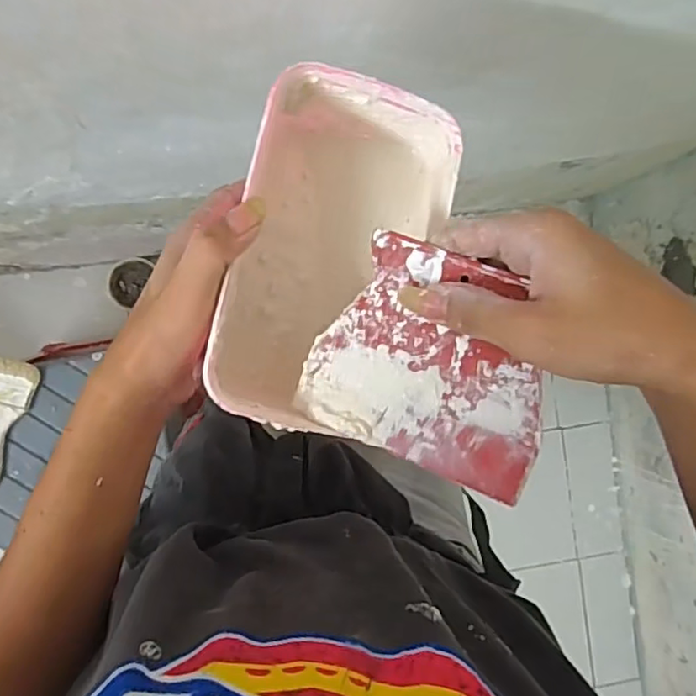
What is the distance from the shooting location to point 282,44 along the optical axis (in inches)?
17.52

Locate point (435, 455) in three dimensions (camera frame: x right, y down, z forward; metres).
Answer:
(0.044, 0.054, 0.315)

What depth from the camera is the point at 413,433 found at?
31.9 cm

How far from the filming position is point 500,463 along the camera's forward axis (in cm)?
30.6

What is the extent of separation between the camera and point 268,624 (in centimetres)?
26.9

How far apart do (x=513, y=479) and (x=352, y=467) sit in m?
0.168

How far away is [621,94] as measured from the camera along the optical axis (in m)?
0.709

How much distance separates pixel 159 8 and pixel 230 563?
1.071ft

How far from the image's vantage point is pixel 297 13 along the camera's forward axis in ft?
1.345

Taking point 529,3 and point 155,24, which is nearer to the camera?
point 155,24

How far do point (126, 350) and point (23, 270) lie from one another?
1109 millimetres

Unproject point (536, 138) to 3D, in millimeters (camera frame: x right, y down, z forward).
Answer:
(270, -299, 890)

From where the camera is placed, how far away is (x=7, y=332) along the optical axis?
1329 millimetres

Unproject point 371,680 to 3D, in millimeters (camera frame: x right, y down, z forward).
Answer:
(9, 128, 241)

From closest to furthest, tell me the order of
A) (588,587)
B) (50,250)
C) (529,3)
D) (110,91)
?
1. (529,3)
2. (110,91)
3. (50,250)
4. (588,587)

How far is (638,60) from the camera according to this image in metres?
0.621

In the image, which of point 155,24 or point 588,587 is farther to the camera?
point 588,587

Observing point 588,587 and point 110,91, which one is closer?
point 110,91

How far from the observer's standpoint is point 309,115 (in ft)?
1.223

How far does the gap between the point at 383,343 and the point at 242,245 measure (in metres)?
0.087

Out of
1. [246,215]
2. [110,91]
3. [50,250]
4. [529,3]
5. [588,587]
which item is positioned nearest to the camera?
[246,215]

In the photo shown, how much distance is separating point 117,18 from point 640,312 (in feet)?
1.136

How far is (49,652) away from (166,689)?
0.138 metres
